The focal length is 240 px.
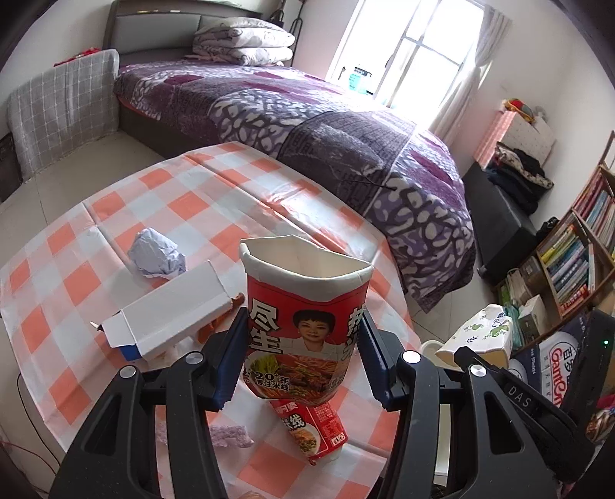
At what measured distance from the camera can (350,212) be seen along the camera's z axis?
1.668ft

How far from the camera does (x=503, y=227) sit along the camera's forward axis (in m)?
0.944

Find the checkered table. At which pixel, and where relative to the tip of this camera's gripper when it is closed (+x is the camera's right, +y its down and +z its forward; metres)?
(184, 207), offset (-0.203, -0.114, 0.235)

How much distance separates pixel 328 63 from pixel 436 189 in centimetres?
235.4

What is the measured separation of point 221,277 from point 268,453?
234 millimetres

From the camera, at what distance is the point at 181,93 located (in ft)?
2.007

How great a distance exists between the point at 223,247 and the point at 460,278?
0.588 m

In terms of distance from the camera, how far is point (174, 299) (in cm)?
20.2

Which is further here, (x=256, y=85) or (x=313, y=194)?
(x=256, y=85)

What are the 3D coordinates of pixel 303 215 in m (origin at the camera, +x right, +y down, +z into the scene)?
(0.001, -0.070, 0.431)

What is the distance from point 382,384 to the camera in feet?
0.232

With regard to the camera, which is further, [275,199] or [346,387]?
[275,199]

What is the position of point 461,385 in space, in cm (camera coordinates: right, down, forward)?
(5.9, 4.9, 6.3)

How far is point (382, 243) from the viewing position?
0.485 m

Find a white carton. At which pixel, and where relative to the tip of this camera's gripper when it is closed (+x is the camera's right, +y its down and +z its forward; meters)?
(173, 309), offset (-0.123, 0.018, 0.067)

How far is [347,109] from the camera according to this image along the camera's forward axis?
86.4cm

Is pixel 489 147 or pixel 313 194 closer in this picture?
pixel 313 194

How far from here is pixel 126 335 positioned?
0.167m

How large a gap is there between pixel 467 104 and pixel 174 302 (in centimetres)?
259.3

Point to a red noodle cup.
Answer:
(306, 322)
